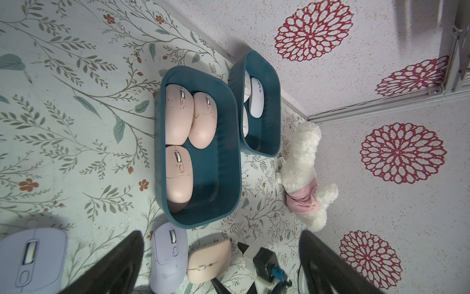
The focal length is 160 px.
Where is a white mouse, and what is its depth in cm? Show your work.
Pixel: (257, 99)
Edges: (255, 117), (258, 80)
Span in the image = √((258 − 255)² + (117 − 80)²) = 37 px
True span ≈ 10.8 cm
Distance from the camera = focal length × true span ÷ span in the image = 160 × 10.8 ÷ 37 = 46.7 cm
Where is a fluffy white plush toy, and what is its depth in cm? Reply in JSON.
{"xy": [311, 197], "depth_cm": 46.7}
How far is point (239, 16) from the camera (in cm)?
37.8
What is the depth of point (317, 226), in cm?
48.2
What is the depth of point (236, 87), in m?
0.395
